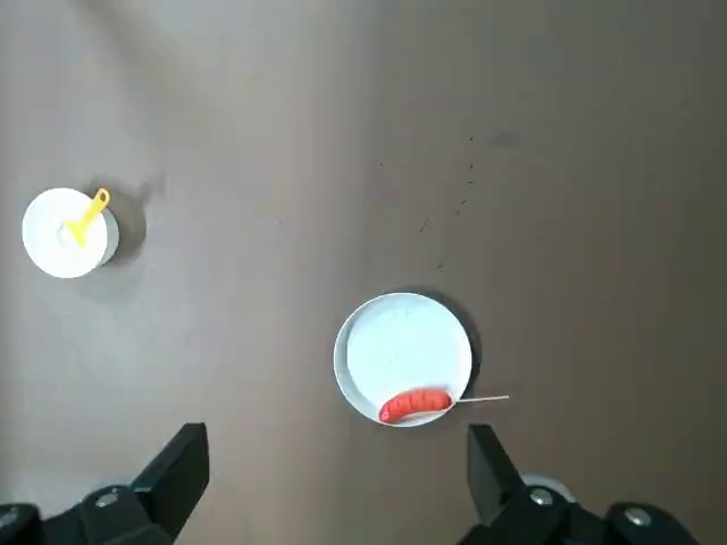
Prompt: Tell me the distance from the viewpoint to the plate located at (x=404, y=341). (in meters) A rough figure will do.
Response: The plate located at (x=404, y=341) sits about 0.60 m away.

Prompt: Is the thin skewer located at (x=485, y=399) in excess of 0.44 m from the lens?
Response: Yes.

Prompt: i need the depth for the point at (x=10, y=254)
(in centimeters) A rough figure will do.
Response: 64 cm, roughly.

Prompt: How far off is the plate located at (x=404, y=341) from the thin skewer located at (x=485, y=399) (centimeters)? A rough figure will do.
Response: About 14 cm apart.

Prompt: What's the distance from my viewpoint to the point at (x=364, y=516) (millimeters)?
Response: I'd estimate 629 mm.

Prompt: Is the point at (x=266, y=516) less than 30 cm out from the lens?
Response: No.

